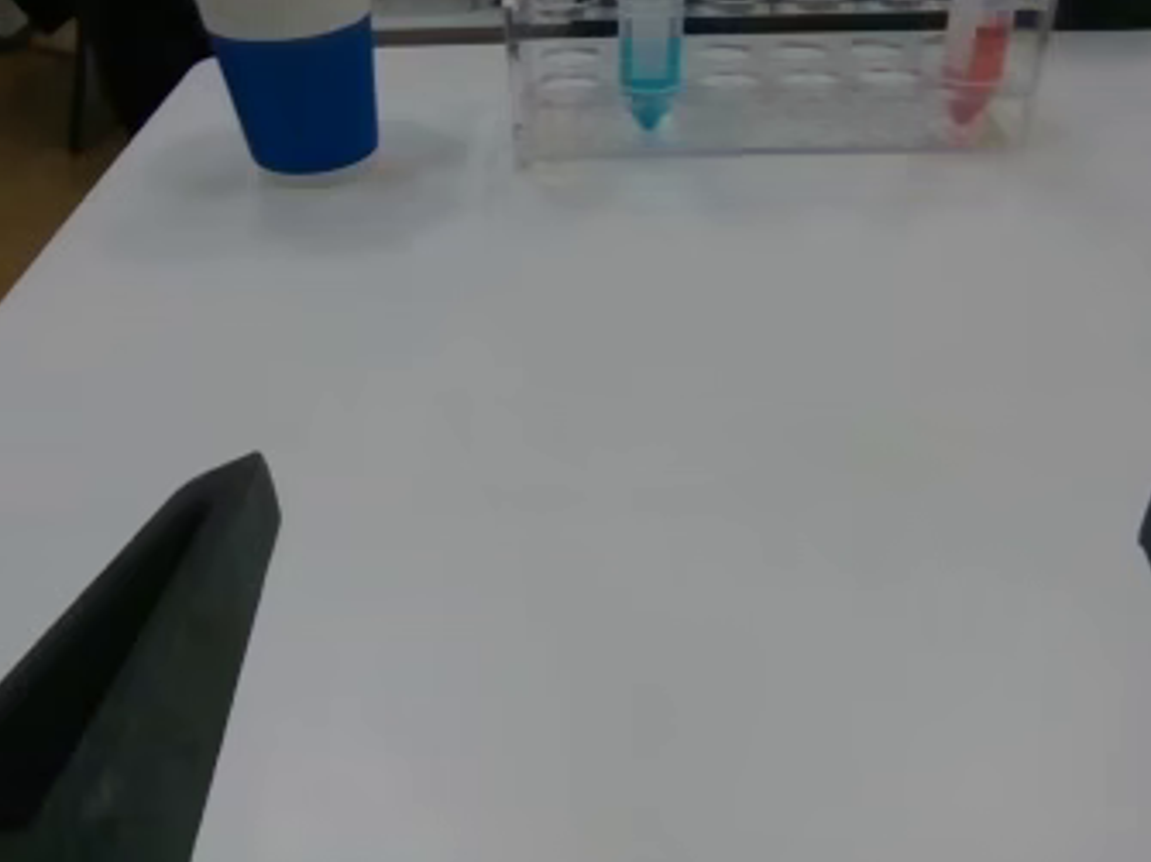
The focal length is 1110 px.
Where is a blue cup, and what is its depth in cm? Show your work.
Pixel: (307, 25)
Edges: (218, 58), (373, 51)
Size in the image = sqrt((373 - 218)^2 + (58 - 51)^2) = 155 px
Actual size ≈ 6.3 cm
Depth = focal length * actual size / size in the image = 1110 * 6.3 / 155 = 45.1 cm
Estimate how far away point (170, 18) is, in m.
2.048
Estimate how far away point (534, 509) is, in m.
0.337
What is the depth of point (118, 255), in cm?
45.6
